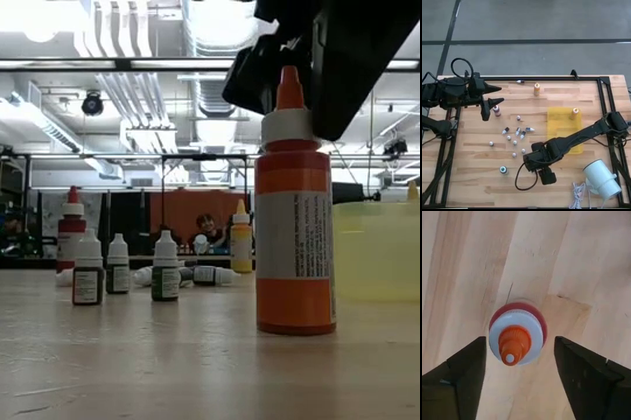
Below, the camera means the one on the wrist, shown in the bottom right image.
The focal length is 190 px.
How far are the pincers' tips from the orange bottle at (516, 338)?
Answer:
Something like 0.029 metres.
